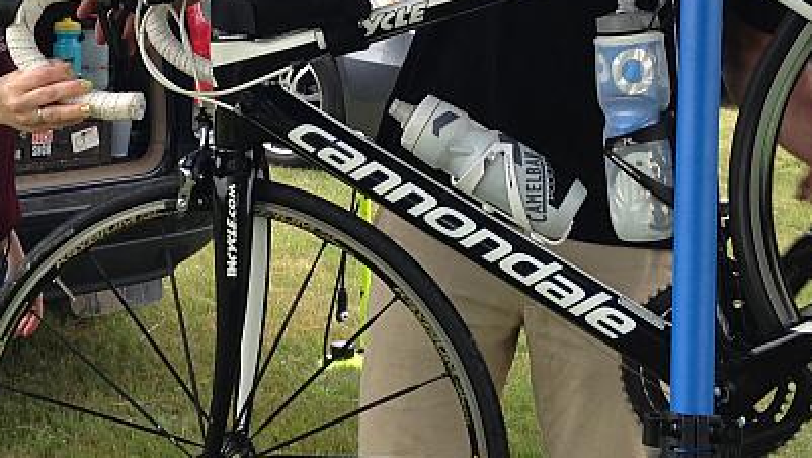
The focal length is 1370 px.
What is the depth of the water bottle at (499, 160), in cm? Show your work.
Endpoints: (391, 104), (576, 217)
Real size ~ 31.2 cm
Size in the image = sqrt((576 - 391)**2 + (217 - 104)**2) = 217 px
Distance from the camera = focal length * real size / size in the image = 1370 * 31.2 / 217 = 197.0 cm
